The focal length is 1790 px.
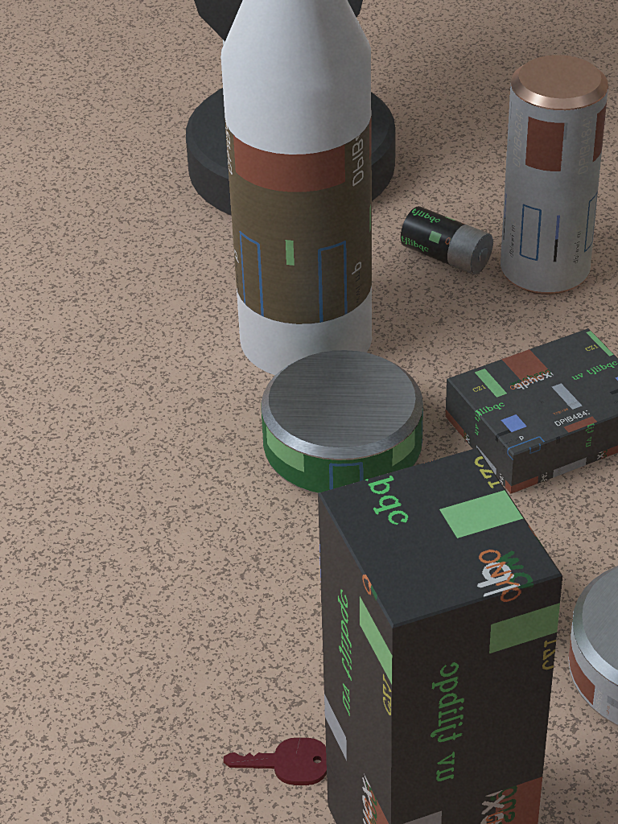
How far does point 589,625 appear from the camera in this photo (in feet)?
2.679

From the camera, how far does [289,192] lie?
0.918 m

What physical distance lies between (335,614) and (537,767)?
101mm

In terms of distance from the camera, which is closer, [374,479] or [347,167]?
[374,479]

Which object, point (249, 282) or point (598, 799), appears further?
point (249, 282)

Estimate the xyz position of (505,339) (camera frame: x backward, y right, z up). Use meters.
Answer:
(-1.024, 0.112, 0.042)

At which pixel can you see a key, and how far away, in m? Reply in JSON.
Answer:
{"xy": [288, 761], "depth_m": 0.804}

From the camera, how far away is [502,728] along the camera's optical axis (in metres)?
0.672

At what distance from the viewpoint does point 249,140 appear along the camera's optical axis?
0.907 m

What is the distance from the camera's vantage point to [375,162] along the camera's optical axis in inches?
43.54

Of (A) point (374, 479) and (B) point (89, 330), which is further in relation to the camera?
(B) point (89, 330)

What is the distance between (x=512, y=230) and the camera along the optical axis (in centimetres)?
103.3

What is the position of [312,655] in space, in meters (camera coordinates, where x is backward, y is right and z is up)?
(-0.853, 0.002, -0.116)

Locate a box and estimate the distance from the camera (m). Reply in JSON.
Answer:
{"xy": [434, 648], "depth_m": 0.625}

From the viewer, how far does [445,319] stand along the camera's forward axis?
103.9cm

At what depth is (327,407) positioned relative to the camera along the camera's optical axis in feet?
3.058

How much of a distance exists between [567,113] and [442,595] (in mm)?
423

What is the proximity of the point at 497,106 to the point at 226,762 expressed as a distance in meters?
0.565

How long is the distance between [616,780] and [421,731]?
0.582 ft
